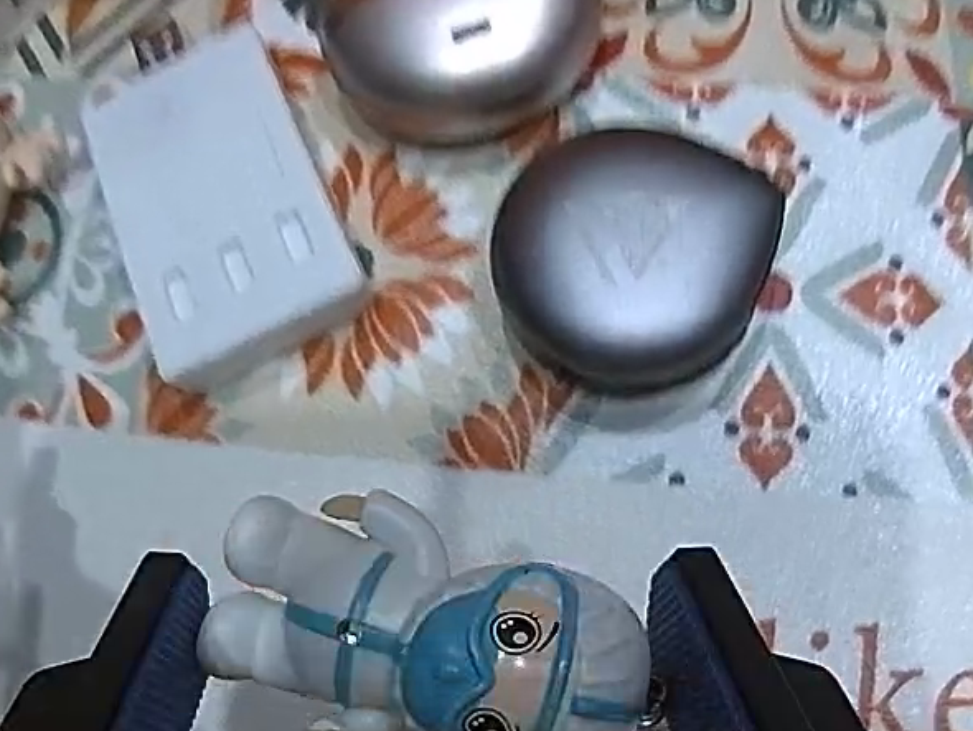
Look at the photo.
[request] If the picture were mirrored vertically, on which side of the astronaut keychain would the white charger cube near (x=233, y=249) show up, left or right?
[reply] left
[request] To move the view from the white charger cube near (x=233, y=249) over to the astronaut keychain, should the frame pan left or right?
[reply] right
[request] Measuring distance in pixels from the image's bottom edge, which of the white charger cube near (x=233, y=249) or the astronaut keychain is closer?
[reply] the astronaut keychain
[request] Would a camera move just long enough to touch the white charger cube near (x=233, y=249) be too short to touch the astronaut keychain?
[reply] no
